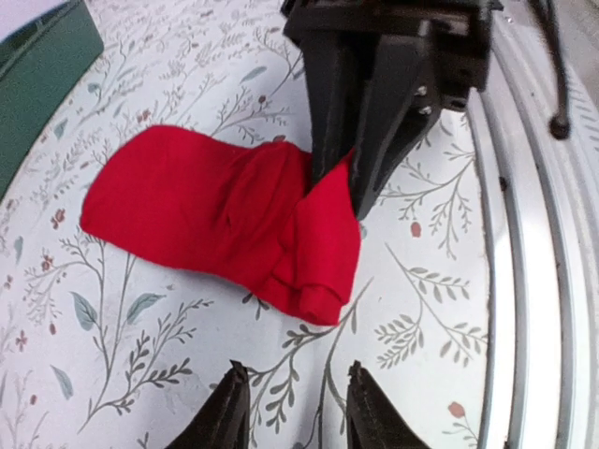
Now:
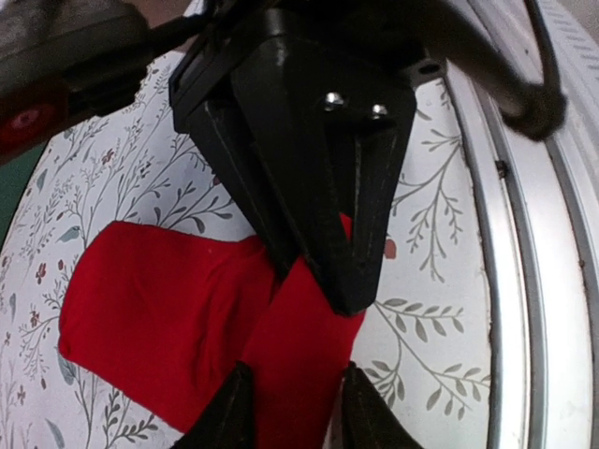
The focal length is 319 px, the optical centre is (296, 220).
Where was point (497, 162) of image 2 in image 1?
[500, 178]
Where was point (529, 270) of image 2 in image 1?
[518, 260]
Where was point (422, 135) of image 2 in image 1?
[444, 146]
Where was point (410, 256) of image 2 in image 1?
[431, 237]
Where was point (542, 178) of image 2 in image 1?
[533, 195]
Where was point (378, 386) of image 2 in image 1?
[403, 335]
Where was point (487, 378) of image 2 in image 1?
[485, 336]
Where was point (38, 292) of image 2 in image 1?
[54, 237]
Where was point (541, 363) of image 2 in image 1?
[525, 330]
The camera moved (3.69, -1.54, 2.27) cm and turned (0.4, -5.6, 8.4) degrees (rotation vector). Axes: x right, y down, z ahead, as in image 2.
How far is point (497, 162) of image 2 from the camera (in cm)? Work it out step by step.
Match in image 1: (500, 178)
Lens distortion: too large to triangulate
Depth by eye ~ 12.3 cm
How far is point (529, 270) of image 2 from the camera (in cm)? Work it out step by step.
Match in image 1: (518, 260)
Lens distortion: too large to triangulate
Depth by eye ~ 9.8 cm
